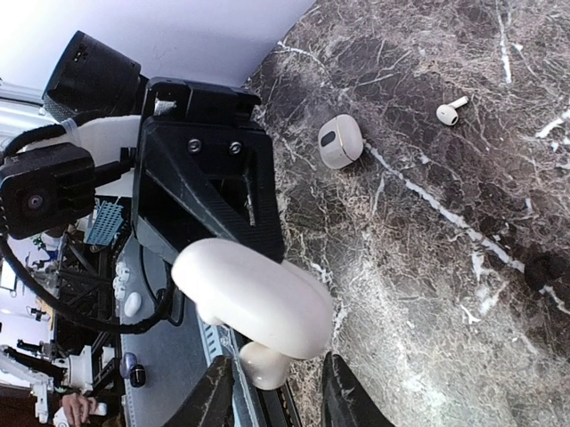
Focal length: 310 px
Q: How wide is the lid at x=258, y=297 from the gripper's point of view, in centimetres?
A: 2.3 centimetres.
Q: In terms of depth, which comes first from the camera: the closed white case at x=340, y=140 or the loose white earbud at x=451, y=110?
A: The loose white earbud.
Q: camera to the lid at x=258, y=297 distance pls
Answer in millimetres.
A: 79 millimetres.
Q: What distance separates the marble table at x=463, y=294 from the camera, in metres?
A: 0.180 metres.
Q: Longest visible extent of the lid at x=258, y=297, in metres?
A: 0.050 metres.
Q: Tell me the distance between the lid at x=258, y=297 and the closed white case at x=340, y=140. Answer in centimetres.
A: 22.3 centimetres.
